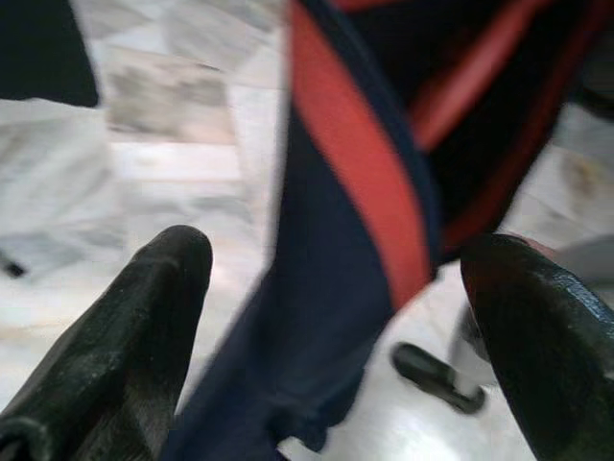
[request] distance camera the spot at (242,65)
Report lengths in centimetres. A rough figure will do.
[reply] It's about 113cm away.
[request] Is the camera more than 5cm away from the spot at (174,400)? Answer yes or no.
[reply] yes
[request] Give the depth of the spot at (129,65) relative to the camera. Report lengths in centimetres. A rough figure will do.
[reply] The camera is 107cm from the spot at (129,65).
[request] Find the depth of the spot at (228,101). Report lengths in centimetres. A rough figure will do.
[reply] Estimated at 105cm.
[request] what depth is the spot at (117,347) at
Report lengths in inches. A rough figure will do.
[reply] The depth is 2in.
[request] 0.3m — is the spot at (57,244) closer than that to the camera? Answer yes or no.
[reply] no
